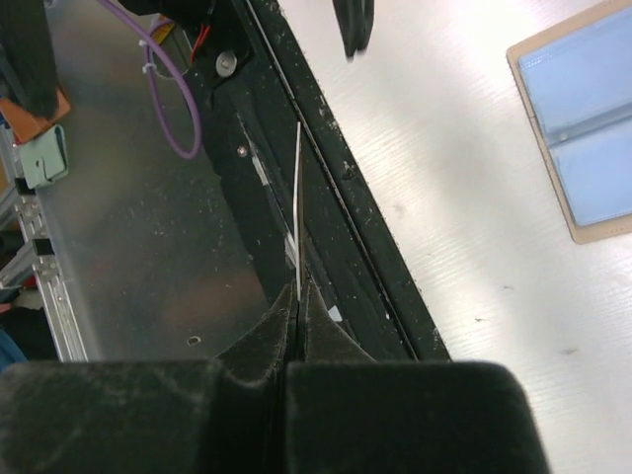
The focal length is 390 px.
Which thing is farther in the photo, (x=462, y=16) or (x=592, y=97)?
(x=462, y=16)

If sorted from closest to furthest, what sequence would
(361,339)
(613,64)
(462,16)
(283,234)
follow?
(613,64) < (462,16) < (361,339) < (283,234)

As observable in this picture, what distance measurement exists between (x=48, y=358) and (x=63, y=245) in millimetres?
332

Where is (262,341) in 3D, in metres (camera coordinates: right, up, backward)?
(-0.013, -0.024, -0.090)

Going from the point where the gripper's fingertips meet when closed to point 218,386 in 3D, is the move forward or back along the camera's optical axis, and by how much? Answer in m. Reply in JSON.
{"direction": "back", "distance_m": 0.110}

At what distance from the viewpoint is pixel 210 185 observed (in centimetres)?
46.2

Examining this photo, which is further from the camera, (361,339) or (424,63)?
(361,339)

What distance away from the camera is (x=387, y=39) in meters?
0.347

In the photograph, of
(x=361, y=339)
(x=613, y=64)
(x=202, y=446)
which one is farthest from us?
(x=361, y=339)

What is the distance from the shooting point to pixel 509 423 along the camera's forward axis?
3.1cm

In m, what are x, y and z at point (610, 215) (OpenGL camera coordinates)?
(0.206, 0.016, -0.270)

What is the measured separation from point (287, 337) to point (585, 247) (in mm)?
278

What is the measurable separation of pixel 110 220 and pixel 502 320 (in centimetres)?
53.0

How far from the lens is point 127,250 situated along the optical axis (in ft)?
1.801

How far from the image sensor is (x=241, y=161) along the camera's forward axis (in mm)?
437

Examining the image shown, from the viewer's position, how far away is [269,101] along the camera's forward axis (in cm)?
41.5

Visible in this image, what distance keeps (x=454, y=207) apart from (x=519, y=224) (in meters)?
0.052

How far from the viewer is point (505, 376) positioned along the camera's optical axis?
0.035m

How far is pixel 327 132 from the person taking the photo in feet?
1.262

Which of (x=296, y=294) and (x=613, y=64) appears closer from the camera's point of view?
(x=296, y=294)

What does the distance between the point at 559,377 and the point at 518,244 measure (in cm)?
10.6

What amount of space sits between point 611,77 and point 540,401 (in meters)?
0.244

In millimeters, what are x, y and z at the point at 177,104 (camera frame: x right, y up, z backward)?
(-177, 169, -483)

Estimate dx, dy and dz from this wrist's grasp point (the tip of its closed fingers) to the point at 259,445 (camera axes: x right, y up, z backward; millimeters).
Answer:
(-3, -11, 92)

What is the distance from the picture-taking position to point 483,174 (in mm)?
314

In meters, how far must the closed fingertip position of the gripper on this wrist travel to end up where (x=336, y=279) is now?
0.241

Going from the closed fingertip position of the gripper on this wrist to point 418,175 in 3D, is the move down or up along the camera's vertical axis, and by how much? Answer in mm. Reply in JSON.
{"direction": "up", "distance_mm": 76}
